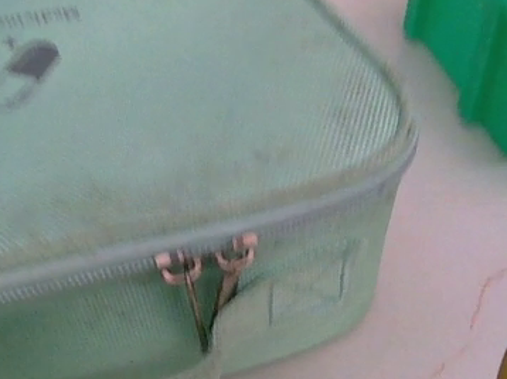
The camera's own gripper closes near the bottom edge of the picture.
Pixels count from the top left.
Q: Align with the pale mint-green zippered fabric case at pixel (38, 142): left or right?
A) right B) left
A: B
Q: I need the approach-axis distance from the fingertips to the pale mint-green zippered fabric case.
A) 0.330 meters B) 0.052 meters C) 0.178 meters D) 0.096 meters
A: D
